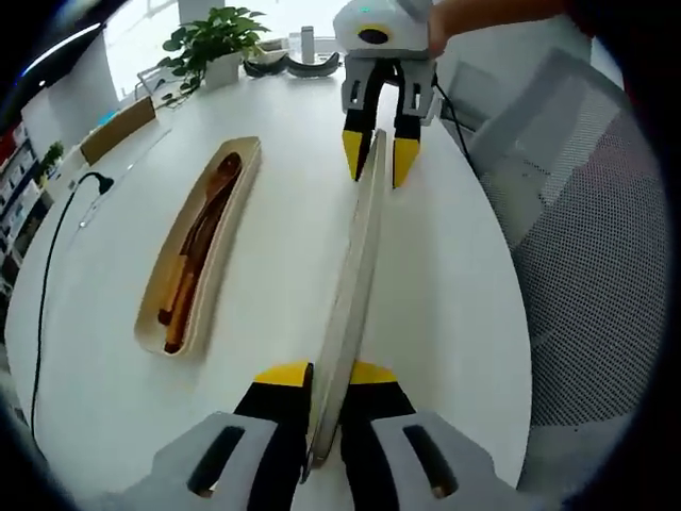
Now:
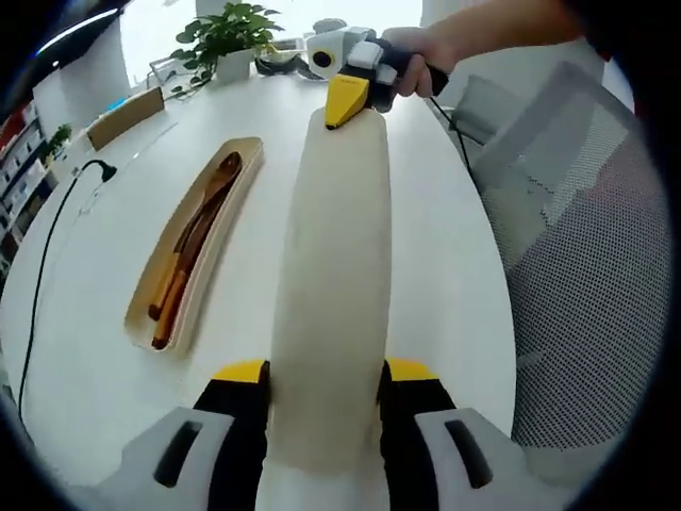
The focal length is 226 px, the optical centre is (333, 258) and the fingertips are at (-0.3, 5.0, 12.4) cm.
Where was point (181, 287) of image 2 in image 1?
[191, 290]
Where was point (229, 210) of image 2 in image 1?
[234, 209]
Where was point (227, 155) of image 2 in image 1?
[225, 156]
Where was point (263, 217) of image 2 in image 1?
[268, 214]
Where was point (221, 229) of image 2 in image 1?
[228, 229]
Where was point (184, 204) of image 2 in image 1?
[186, 208]
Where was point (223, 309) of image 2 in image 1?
[236, 308]
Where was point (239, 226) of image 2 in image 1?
[244, 225]
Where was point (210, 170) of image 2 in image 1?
[209, 172]
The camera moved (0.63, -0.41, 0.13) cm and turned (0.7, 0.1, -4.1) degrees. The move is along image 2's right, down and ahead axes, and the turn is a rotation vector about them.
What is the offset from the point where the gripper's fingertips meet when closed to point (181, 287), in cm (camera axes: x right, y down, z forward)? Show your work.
In image 1: (191, 290)
Lens distortion: too large to triangulate
Depth by eye ≈ 13.3 cm
Right of the camera ≈ -10.8 cm
Down from the camera ≈ 2.1 cm
Offset = (right, down, depth) - fingertips = (-10.8, 2.1, 13.3) - (-0.3, 5.0, 12.4) = (-10.5, -2.9, 0.9) cm
Between the fingers? no
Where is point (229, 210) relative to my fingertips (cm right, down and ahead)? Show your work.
In image 1: (234, 209)
Lens distortion: small
With the camera's turn undone = (234, 209) rotated by (-0.7, -0.1, 4.1) degrees = (237, 205)
Disparity in x = 237 - 229 = 8 px, too small to triangulate
Depth by eye ≈ 17.3 cm
Right of the camera ≈ -8.8 cm
Down from the camera ≈ -4.0 cm
Offset = (right, down, depth) - fingertips = (-8.8, -4.0, 17.3) - (-0.3, 5.0, 12.4) = (-8.5, -9.0, 4.9) cm
Between the fingers? no
